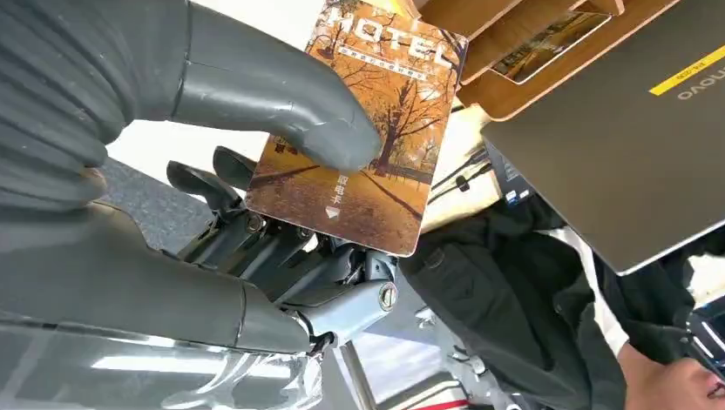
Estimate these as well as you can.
Pixel (509, 147) or pixel (403, 115), farther from camera? Answer in a sentence. Answer: Pixel (509, 147) is more distant.
How far does the camera sit from pixel (169, 131)? Tell me briefly. Answer: Approximately 0.31 m.
How far is pixel (169, 131) away from pixel (509, 147)? Answer in a sentence. Answer: My estimate is 0.34 m.
